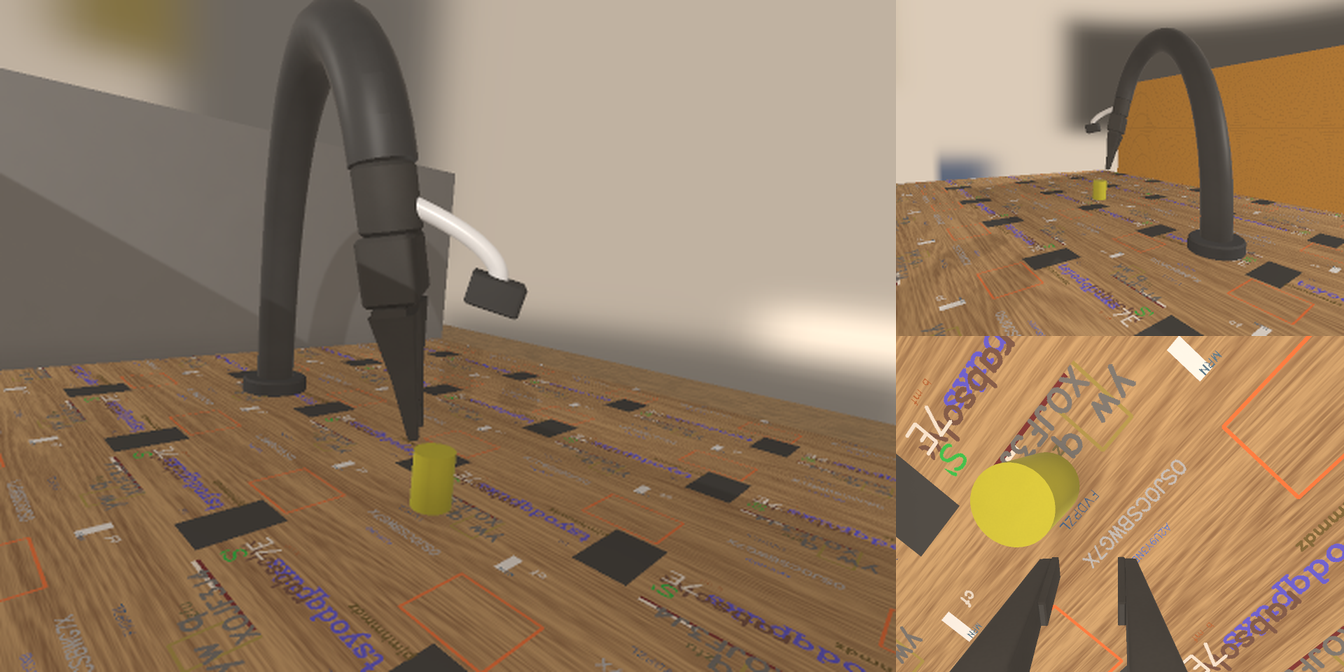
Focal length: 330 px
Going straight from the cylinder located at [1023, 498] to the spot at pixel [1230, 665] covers 0.17 meters.
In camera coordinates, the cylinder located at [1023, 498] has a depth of 0.14 meters.
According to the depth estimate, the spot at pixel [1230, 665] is 0.21 meters from the camera.
